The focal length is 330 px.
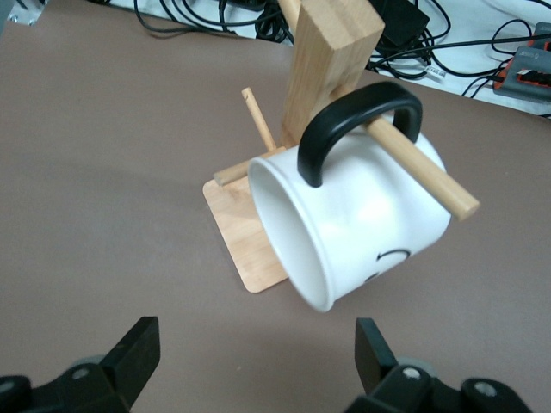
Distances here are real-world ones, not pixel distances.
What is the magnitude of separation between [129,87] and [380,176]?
461 mm

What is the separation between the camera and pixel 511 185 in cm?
49.2

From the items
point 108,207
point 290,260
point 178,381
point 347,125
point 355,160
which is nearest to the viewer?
point 347,125

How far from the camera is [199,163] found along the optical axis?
470 mm

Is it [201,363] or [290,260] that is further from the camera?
[201,363]

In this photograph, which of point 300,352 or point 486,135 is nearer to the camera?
point 300,352

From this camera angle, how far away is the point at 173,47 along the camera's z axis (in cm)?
51.2

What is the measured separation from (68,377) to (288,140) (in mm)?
172

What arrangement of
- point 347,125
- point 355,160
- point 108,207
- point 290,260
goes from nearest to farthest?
point 347,125 → point 355,160 → point 290,260 → point 108,207

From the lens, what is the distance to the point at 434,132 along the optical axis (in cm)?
50.5

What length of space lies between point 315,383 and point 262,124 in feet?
1.031

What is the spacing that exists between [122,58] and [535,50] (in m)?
0.630

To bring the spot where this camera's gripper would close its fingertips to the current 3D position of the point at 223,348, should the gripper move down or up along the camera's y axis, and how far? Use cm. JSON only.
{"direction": "down", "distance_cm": 10.8}

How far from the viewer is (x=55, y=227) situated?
1.422 feet

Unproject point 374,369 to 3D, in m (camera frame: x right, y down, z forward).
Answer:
(0.035, 0.058, 0.120)

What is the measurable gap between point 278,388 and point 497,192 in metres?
0.413

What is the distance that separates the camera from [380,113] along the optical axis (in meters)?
0.138

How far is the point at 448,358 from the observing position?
42.5 centimetres

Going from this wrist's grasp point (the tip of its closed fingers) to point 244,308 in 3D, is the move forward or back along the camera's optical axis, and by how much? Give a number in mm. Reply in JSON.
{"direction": "forward", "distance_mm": 260}

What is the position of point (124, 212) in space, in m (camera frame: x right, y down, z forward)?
(-0.206, 0.003, 0.445)

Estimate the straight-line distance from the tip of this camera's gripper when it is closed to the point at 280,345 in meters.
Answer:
0.274

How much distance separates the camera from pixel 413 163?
0.129 meters

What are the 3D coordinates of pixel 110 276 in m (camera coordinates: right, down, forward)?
(-0.214, 0.085, 0.423)

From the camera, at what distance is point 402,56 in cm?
53.7

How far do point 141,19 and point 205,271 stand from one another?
0.391 m

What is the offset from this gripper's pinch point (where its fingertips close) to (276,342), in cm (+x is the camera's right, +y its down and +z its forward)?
(0.9, 10.3, 25.2)

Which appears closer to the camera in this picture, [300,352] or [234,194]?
[300,352]
